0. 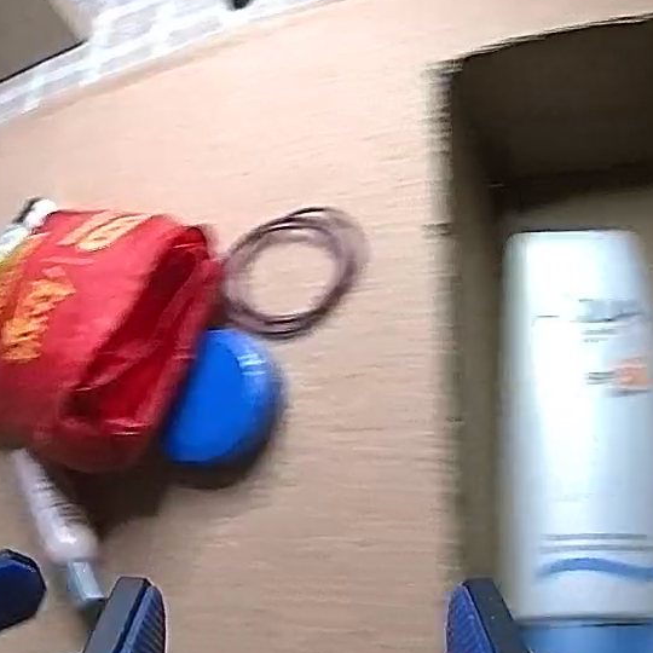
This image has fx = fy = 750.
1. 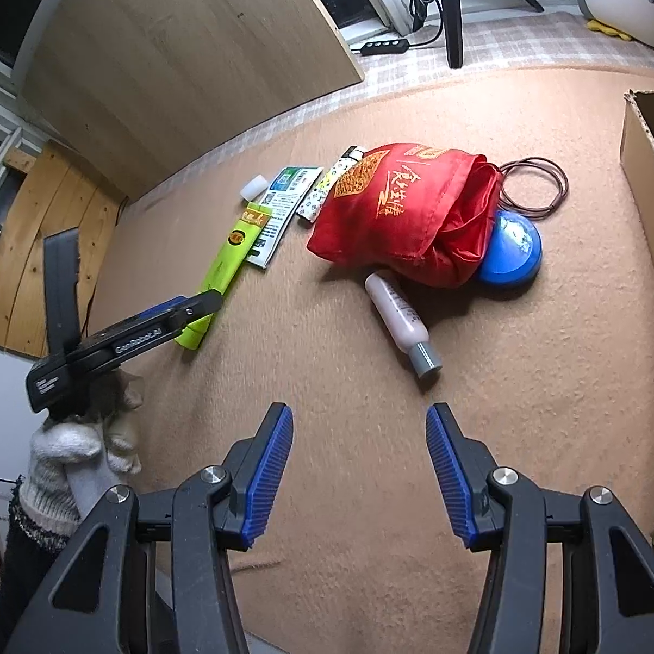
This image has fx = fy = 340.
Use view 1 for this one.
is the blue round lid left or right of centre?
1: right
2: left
1

